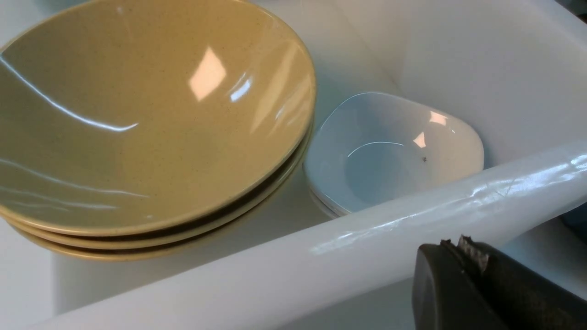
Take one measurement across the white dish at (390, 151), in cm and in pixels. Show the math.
True span ≈ 12.4 cm
Opposite edges: (305, 169), (462, 120)
Span in the image = √((462 - 305)² + (169 - 120)²) = 164 px
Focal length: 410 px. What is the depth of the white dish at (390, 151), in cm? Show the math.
Distance from the camera = focal length × true span / span in the image = 410 × 12.4 / 164 = 31.0 cm
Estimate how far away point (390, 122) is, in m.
0.34
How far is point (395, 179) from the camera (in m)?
0.32
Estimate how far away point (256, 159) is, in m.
0.29
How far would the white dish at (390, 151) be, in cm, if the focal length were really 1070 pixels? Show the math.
Distance from the camera = focal length × true span / span in the image = 1070 × 12.4 / 164 = 80.9 cm
